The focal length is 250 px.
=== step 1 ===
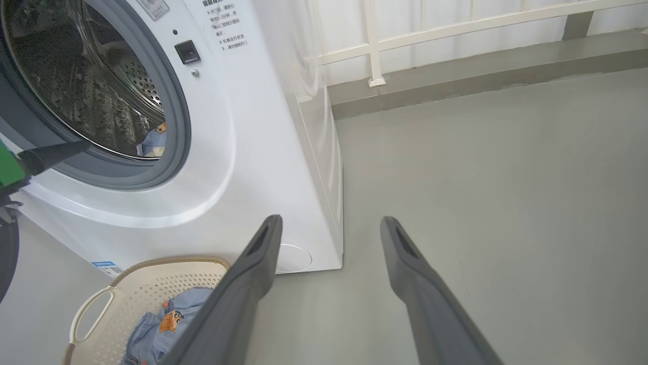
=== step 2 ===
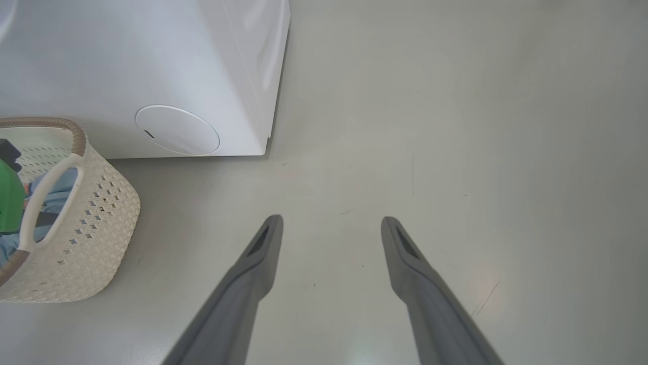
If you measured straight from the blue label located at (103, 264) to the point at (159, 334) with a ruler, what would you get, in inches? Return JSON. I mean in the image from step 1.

{"value_in": 9.0}

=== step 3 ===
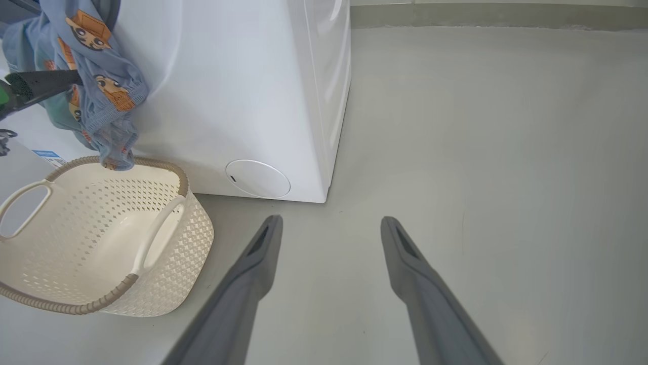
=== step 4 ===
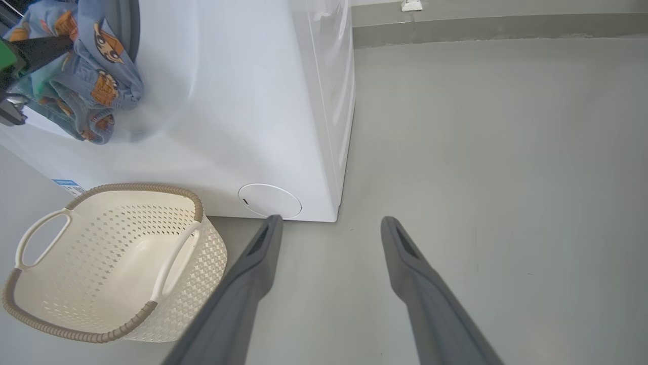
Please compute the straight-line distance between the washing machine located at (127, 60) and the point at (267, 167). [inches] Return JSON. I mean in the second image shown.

{"value_in": 8.3}

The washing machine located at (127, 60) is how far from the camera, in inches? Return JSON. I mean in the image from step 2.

{"value_in": 9.5}

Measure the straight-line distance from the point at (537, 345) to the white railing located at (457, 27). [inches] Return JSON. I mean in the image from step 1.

{"value_in": 39.9}

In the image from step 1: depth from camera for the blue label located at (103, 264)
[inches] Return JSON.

{"value_in": 21.6}

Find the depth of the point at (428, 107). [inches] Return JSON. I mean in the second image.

{"value_in": 17.0}

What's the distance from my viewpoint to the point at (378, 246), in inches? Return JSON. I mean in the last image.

{"value_in": 16.3}

